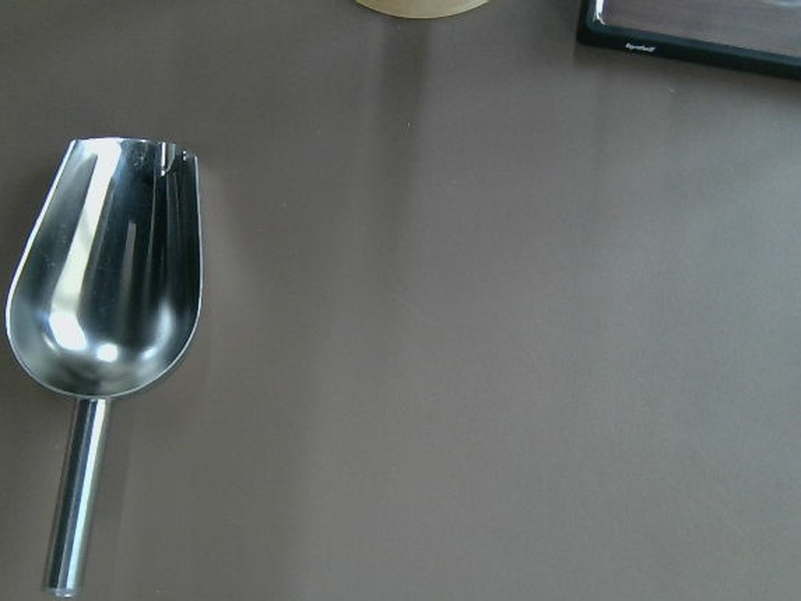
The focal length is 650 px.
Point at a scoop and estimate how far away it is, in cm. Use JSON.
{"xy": [111, 280], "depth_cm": 34.4}
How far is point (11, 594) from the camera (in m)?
0.360
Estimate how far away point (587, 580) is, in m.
0.353
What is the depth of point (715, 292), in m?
0.355
